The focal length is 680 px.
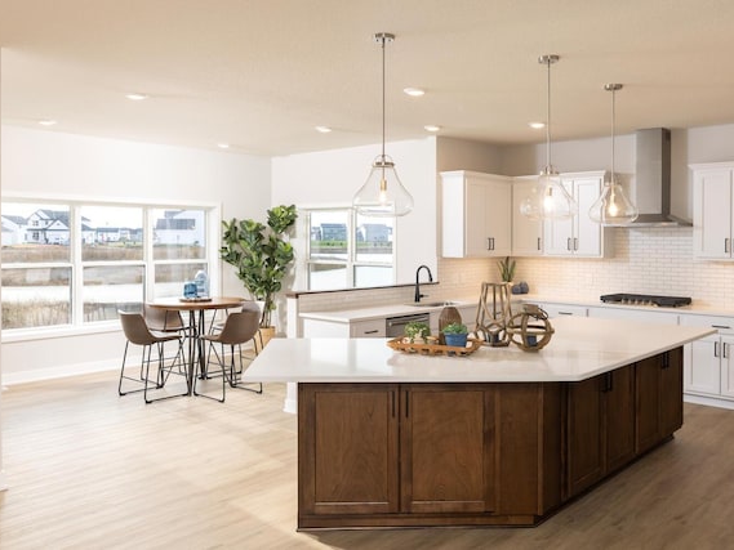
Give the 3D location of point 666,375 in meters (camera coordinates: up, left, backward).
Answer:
(-0.73, -2.17, -4.93)

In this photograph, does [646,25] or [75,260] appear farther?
[75,260]

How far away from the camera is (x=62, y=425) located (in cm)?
553

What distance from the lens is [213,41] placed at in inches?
153

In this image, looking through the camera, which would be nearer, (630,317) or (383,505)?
(383,505)

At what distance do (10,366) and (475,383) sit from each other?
5.53 metres

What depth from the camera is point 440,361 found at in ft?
12.1

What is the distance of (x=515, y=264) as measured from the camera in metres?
8.20

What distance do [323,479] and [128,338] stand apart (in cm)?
359

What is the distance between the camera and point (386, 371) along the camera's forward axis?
3.41 metres

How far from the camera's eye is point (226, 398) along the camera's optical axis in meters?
6.45

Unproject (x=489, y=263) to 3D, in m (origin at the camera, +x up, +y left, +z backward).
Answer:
(0.14, -1.47, -8.17)

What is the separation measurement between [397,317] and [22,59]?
11.3 feet

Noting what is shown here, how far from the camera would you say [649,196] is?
6.76 meters

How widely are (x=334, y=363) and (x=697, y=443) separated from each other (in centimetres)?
315

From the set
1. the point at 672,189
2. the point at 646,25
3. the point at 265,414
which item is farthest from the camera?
the point at 672,189

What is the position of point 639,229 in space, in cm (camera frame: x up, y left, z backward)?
(48, -287, -719)

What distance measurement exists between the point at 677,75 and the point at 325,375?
323 cm

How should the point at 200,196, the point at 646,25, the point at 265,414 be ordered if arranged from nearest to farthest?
the point at 646,25 → the point at 265,414 → the point at 200,196

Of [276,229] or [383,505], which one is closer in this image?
[383,505]

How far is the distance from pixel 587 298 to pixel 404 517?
15.3 feet

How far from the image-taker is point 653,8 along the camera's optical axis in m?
3.28

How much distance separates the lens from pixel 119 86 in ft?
16.7
